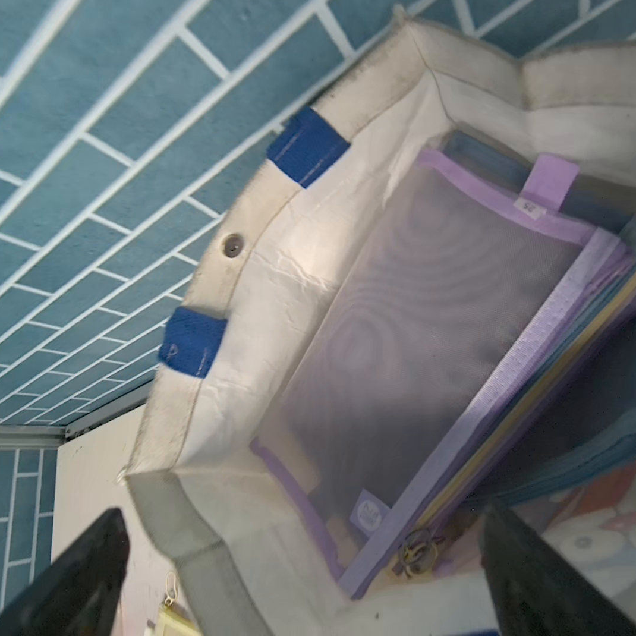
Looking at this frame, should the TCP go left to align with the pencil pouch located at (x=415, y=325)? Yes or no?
no
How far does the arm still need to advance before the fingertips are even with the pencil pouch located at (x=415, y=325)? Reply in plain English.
Looking down the gripper's axis, the fingertips are behind the pencil pouch located at (x=415, y=325) by 14.4 cm.
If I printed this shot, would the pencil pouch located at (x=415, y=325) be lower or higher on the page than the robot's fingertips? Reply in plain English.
In the shot, the pencil pouch located at (x=415, y=325) appears higher than the robot's fingertips.
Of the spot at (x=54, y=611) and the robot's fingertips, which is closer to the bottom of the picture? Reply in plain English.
The spot at (x=54, y=611) is nearer the bottom of the picture than the robot's fingertips.
